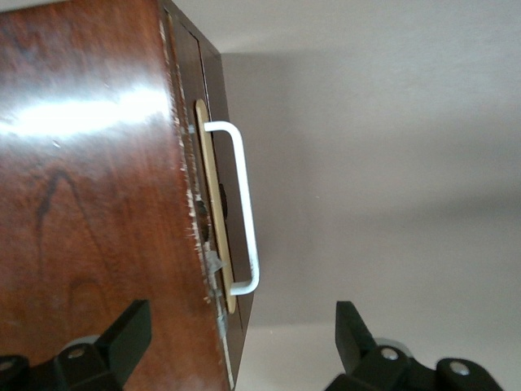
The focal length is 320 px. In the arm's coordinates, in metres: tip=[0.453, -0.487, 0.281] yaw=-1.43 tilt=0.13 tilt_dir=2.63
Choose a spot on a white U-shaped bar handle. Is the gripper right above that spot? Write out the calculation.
White U-shaped bar handle: at (239, 288)
Going straight down, the gripper lands at: (272, 202)
Gap right in the picture ≈ -0.024 m
Gap up in the picture ≈ -0.051 m
Picture right, in the arm's axes = (cos(yaw), sin(yaw)) = (cos(-1.43), sin(-1.43)) = (0.140, -0.990)
Picture up, in the arm's axes = (-sin(yaw), cos(yaw)) = (0.990, 0.140)
Move = gap right · picture right + gap up · picture up = -0.024 · (0.140, -0.990) + (-0.051) · (0.990, 0.140) = (-0.054, 0.017) m
New position = tip + move = (0.453, -0.487) + (-0.054, 0.017) = (0.399, -0.470) m
Length of the move = √((-0.054)² + 0.017²) = 0.057 m
Lined up (within 0.02 m)? 0.057 ≥ 0.02, so no
